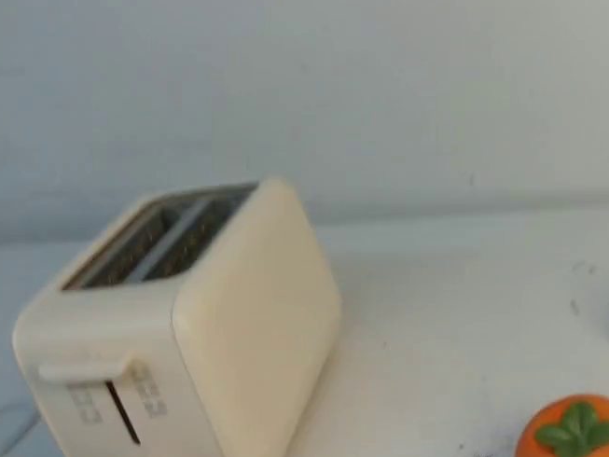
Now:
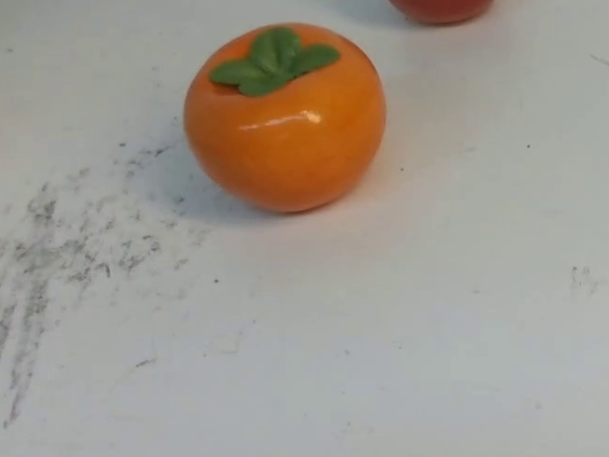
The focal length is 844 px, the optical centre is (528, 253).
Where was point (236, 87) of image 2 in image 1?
[552, 450]
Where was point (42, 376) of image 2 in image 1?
out of view
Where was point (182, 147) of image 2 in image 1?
out of view
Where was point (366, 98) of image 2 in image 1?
out of view
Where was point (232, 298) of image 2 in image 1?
out of view
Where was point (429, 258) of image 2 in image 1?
out of view
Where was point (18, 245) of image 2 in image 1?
out of view
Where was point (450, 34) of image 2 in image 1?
out of view
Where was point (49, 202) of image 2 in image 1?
out of view
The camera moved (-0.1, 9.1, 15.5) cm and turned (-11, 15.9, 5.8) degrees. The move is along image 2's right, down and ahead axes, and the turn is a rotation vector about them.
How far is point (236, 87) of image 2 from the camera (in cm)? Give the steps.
In image 1: (552, 450)
Lens distortion: small
With the camera's turn undone = (552, 450) rotated by (11, -15.9, -5.8) degrees = (327, 295)
Parallax in y = 295 − 87 = 208 px
Pixels from centre = 295 − 253 = 42 px
Depth = (focal length × move down − pixels from centre × move ahead) ÷ parallax = (844 × 9.1 − 42 × 15.5) ÷ 208 = (7680.4 − 651) ÷ 208 = 7029.4 ÷ 208 = 33.8 cm
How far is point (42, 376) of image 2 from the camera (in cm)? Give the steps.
In image 1: out of view, so can't triangulate
Depth ≈ 31.7 cm
